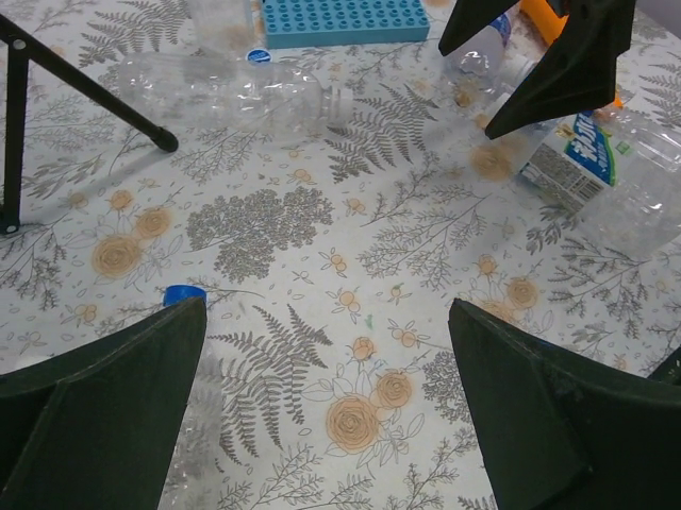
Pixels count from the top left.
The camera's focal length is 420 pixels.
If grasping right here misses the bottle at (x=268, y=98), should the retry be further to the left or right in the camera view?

left

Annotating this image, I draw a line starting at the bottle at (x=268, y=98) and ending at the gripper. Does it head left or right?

right

